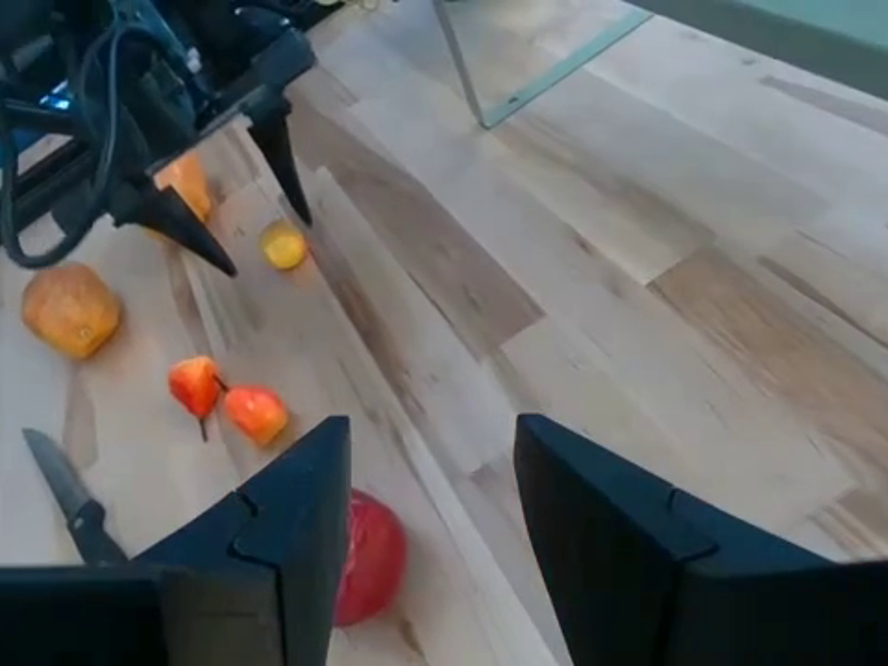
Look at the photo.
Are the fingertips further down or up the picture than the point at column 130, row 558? In the picture, the fingertips appear further up.
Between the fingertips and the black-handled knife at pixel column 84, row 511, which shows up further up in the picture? The fingertips are further up in the picture.
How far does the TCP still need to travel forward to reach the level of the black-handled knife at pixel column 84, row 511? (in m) I'd say 0.19 m.
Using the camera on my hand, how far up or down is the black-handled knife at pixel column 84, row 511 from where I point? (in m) A correction of 0.16 m down.
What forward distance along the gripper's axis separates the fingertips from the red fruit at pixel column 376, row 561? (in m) About 0.09 m along the axis.
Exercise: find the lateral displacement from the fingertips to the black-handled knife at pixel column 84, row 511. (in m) Estimate: 0.19 m left.
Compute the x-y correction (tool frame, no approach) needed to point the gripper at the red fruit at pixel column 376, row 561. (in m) Shift it 0.01 m left and 0.11 m down.
